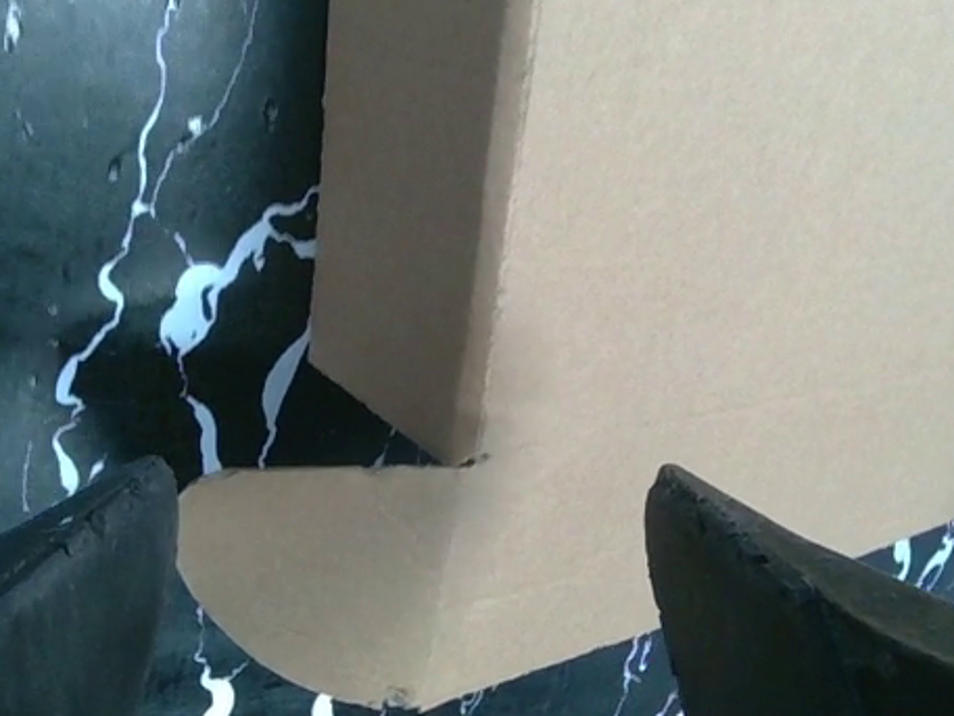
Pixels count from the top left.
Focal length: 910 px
The cardboard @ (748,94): nearer than 6 centimeters to the end effector's fingertips? Yes or no?
no
